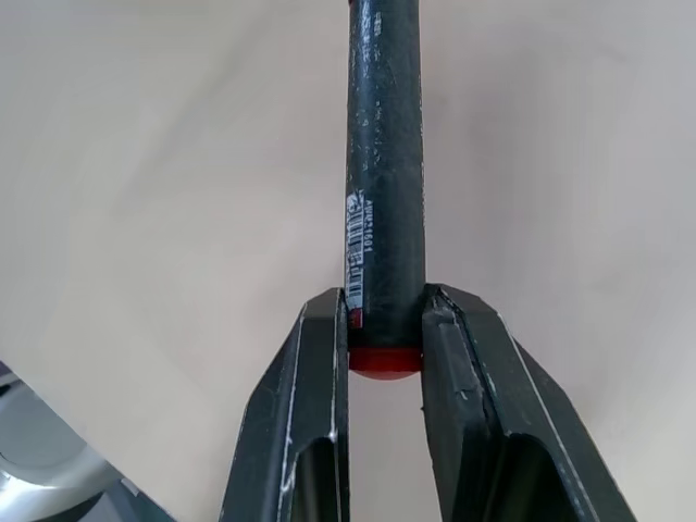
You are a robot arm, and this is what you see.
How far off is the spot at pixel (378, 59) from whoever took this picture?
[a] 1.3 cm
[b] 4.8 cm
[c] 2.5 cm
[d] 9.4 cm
[d]
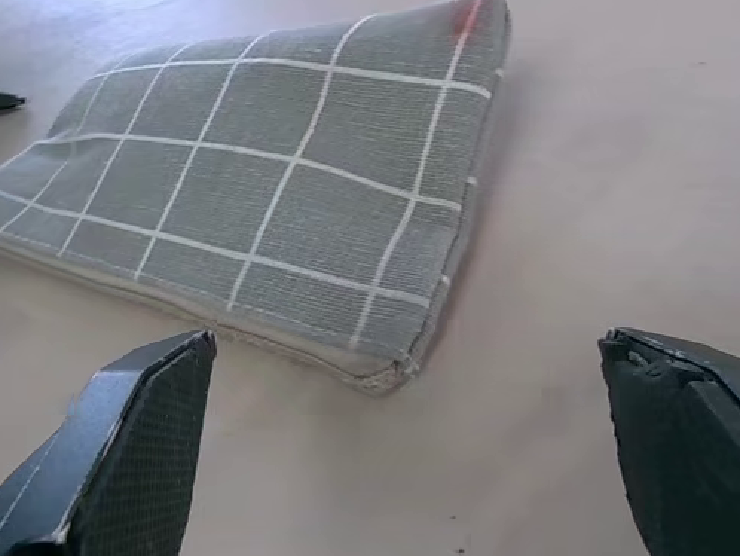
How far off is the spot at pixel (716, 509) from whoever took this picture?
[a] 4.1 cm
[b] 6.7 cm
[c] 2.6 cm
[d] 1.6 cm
[b]
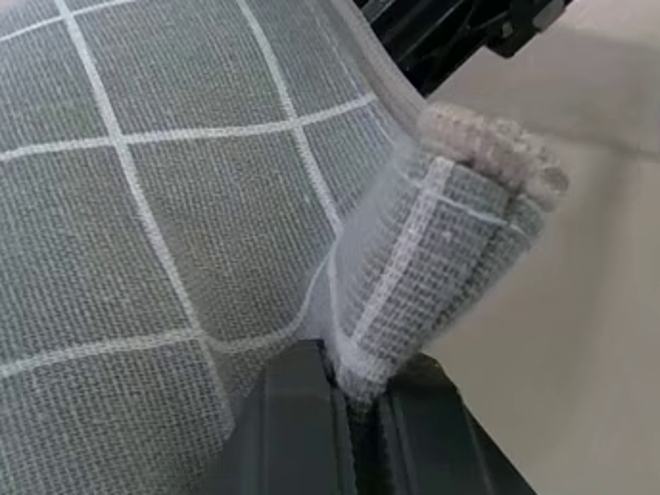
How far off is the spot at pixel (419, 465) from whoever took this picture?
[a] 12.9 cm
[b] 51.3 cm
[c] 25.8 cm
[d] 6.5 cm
[d]
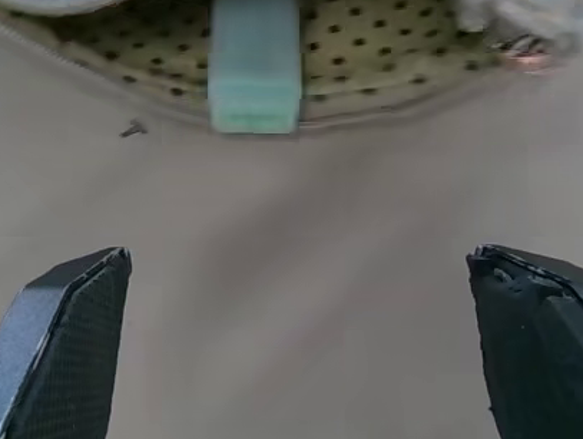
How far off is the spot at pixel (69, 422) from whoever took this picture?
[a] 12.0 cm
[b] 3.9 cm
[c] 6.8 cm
[c]
